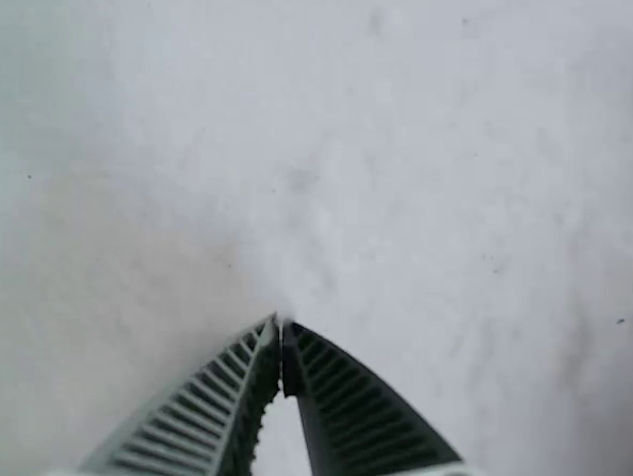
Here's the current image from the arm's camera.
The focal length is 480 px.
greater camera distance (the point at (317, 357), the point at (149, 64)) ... the point at (149, 64)
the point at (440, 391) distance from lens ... 5.9 inches
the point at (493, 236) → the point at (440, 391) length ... 2.0 inches
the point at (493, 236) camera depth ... 6.1 inches
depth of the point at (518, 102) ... 6.2 inches
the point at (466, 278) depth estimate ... 6.0 inches
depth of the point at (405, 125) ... 6.2 inches
